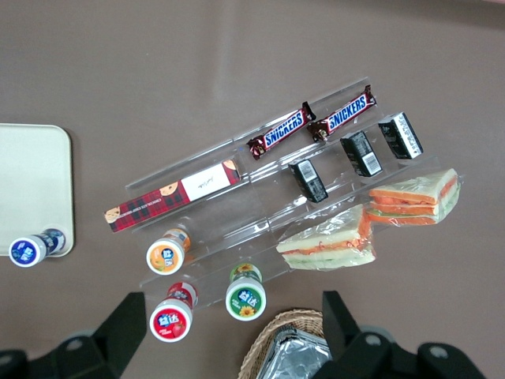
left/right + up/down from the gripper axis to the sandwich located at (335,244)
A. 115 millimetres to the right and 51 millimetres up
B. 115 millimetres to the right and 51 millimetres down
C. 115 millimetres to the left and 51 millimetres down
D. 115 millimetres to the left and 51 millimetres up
B.
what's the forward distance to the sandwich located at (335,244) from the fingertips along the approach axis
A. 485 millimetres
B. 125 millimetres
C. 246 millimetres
C.
